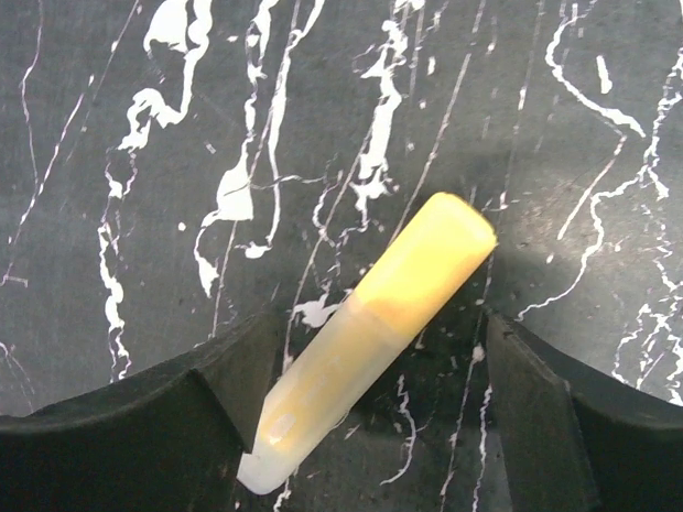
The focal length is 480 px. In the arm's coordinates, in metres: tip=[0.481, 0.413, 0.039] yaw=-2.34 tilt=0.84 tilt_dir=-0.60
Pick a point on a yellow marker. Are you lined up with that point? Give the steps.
Yellow marker: pixel (438, 250)
Spot straight below the gripper: (377, 325)
Offset right in the picture ≈ 0.019 m
Offset up in the picture ≈ 0.023 m
Picture right, in the arm's axes = (cos(yaw), sin(yaw)) = (cos(-2.34), sin(-2.34)) = (-0.696, -0.718)
Picture up, in the arm's axes = (-sin(yaw), cos(yaw)) = (0.718, -0.696)
Move = offset right * picture right + offset up * picture up = 0.019 * (-0.696, -0.718) + 0.023 * (0.718, -0.696) = (0.003, -0.030) m
Target = tip + move = (0.481, 0.413) + (0.003, -0.030) = (0.484, 0.383) m
Length of the move = sqrt(0.003^2 + (-0.030)^2) = 0.030 m
Lined up (within 0.02 m)? 0.030 >= 0.02, so no
